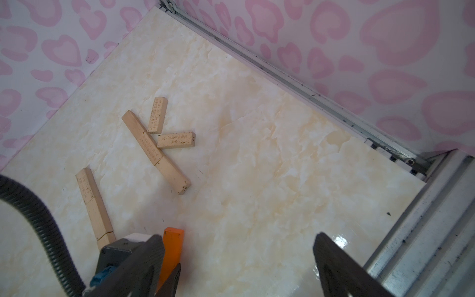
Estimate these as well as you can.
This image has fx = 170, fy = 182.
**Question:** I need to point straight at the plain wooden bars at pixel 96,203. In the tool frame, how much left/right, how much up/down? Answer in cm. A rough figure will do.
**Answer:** left 28, then down 15

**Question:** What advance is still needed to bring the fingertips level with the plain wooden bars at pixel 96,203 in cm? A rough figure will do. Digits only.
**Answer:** 19

